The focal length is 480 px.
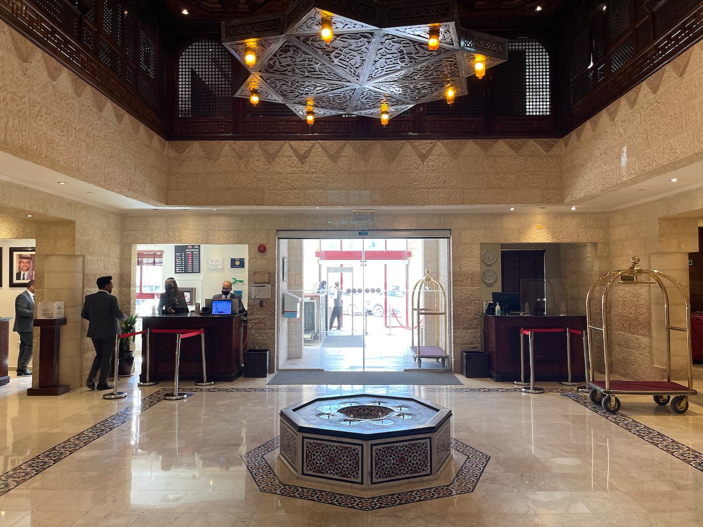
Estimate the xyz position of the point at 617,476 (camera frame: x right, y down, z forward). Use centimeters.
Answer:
(229, 183, 413)

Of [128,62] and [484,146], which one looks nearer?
[128,62]

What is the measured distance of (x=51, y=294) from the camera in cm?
759

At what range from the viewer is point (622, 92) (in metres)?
6.16

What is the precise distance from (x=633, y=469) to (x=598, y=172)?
4.13 meters

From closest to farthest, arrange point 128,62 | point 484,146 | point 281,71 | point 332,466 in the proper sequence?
point 332,466
point 281,71
point 128,62
point 484,146

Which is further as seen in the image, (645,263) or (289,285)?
(289,285)

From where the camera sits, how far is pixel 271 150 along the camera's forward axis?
8.19 m

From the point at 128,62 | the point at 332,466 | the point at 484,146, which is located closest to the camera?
the point at 332,466

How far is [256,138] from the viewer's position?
26.8 ft

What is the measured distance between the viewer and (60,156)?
5.16 m

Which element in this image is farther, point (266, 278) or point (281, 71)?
point (266, 278)

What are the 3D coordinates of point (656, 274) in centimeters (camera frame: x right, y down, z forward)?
(424, 16, 669)

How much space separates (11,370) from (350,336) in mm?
6448

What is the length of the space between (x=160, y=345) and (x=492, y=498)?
6209 millimetres

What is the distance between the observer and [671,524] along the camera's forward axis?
10.9 feet

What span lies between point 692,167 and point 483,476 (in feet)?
13.8

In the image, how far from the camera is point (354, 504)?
11.9ft

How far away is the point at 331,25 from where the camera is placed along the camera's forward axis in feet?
13.0

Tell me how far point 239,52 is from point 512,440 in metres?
4.82

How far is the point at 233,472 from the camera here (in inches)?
167

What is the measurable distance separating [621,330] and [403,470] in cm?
630

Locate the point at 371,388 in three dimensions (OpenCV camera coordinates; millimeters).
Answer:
(321, 2014, 7734)
